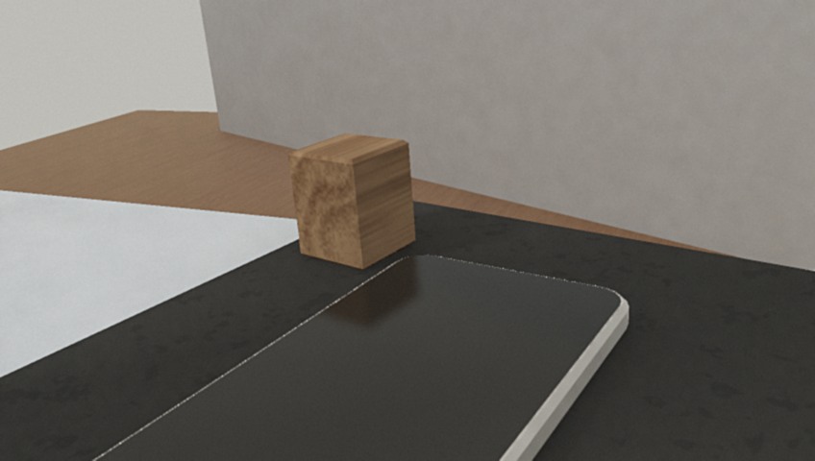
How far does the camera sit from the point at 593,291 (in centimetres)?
20.4

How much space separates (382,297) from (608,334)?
0.064 m

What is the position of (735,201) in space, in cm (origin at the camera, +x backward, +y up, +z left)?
(-243.4, 9.8, -110.2)

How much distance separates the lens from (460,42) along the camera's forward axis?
3135 millimetres

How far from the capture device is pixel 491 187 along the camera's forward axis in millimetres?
3251

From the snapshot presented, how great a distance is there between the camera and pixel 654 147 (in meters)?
2.599

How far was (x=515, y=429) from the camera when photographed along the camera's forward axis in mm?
148

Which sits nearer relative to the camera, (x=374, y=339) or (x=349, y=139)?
(x=374, y=339)

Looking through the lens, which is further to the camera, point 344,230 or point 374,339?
point 344,230

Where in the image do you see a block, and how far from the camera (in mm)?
(353, 199), 239 mm

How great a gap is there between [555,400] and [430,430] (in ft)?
0.096

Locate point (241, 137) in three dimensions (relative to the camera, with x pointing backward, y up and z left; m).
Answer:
(-4.743, 0.607, 1.084)

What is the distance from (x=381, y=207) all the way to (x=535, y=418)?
0.114 m

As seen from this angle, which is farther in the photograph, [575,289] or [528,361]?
[575,289]

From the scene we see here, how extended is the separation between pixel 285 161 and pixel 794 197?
8.658 ft

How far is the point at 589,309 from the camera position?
0.637ft

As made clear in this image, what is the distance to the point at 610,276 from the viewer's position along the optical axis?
23.2 centimetres

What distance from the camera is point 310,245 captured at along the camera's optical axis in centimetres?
26.0
